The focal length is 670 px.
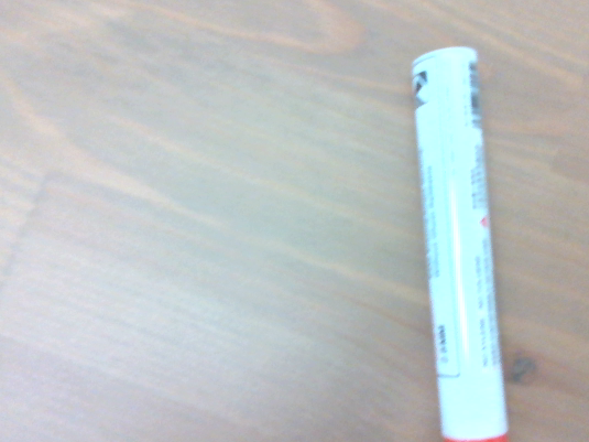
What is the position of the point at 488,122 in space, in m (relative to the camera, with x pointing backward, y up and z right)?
(-0.184, 0.027, 0.053)

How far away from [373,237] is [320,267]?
1.6cm

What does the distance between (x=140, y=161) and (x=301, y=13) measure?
60mm

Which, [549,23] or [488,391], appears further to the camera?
[549,23]

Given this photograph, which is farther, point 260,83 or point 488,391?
point 260,83

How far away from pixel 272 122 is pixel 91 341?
0.075 m

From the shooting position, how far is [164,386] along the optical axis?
0.174m

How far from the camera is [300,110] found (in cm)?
18.3

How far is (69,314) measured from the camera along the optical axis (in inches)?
6.93

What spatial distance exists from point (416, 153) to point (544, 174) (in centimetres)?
3.5

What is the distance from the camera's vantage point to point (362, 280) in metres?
0.178

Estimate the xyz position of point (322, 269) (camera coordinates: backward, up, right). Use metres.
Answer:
(-0.178, -0.013, 0.007)

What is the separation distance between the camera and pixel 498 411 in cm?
16.3

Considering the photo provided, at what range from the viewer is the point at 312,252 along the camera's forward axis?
7.04 inches

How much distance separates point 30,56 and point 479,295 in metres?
0.134

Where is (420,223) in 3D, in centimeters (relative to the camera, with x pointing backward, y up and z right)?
(-18.0, -0.1, 3.4)

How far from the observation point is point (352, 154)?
0.182 m

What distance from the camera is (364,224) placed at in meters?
0.180

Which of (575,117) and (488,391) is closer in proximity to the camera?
(488,391)

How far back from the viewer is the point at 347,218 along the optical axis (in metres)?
0.180

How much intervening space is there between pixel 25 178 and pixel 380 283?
9.8 centimetres
